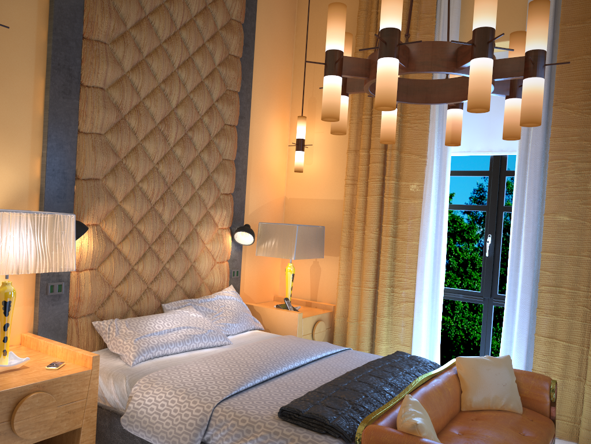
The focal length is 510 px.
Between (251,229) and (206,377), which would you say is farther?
(251,229)

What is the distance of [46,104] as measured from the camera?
10.0 ft

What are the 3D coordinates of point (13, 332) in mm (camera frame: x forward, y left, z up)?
(3007, 1657, -583)

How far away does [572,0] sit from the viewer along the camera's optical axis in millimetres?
3708

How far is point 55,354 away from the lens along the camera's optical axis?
9.33ft

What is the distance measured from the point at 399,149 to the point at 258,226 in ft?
4.91

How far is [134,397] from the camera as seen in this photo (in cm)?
273

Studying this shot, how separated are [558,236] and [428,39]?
191 centimetres

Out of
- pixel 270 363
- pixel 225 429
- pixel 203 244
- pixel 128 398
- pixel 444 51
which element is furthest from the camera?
pixel 203 244

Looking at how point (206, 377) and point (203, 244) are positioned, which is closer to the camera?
point (206, 377)

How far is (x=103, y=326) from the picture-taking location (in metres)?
3.32

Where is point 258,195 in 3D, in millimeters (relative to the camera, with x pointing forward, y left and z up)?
(4876, 355, 353)

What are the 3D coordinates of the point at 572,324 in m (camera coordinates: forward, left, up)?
(3.70, -2.00, -0.66)

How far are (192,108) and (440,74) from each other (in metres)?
2.05

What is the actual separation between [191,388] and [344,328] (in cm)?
222

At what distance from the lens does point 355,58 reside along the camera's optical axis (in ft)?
7.90

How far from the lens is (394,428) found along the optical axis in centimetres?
234

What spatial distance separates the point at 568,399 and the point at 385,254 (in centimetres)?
172

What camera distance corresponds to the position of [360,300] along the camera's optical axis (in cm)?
456

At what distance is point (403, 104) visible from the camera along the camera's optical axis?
4.41 m

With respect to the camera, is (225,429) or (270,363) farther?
(270,363)

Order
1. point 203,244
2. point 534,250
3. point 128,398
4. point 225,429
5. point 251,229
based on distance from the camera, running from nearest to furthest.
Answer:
point 225,429, point 128,398, point 534,250, point 203,244, point 251,229

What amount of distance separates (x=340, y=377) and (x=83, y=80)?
2.39 meters
